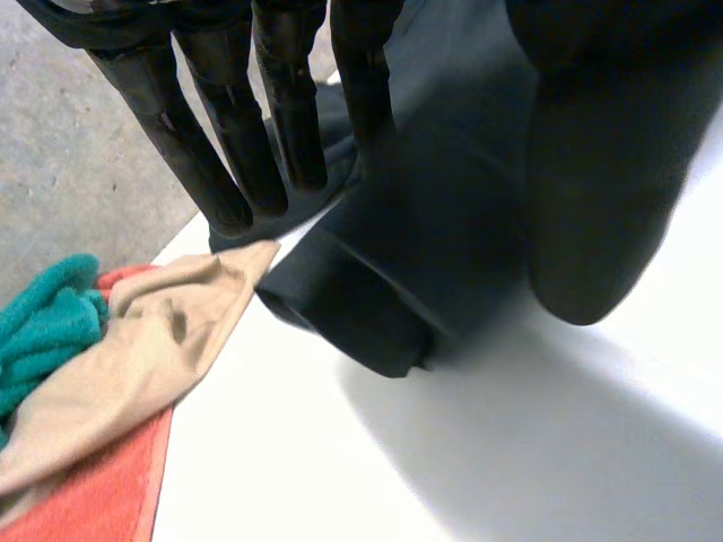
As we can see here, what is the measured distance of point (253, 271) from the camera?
1.093 feet

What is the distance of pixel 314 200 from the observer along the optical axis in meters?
0.349
